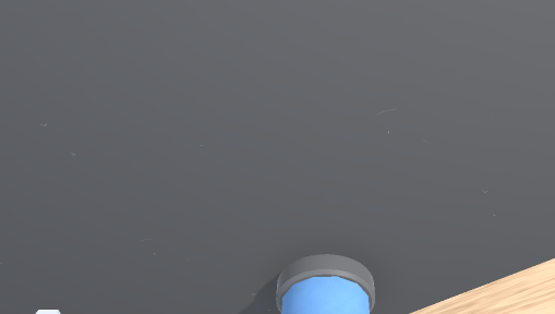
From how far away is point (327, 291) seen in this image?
1.483ft

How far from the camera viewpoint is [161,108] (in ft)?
1.29

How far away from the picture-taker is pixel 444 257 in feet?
1.55

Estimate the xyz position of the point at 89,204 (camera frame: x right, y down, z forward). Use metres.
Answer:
(-0.147, 0.038, 0.455)

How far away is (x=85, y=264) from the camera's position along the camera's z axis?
0.50 m

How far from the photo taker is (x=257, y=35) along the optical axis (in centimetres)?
35.2

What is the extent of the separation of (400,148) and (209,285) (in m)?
0.23

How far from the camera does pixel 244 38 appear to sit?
0.35 meters

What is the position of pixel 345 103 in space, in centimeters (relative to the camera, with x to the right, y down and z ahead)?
(4.7, -3.7, 37.8)

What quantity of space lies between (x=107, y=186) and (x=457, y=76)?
27.4cm

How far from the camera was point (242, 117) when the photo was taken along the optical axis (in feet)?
1.28

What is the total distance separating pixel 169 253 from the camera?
19.16 inches

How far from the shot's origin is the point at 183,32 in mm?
355

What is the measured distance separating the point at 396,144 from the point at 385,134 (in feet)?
0.04

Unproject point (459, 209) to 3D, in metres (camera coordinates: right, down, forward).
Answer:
(0.148, 0.043, 0.434)
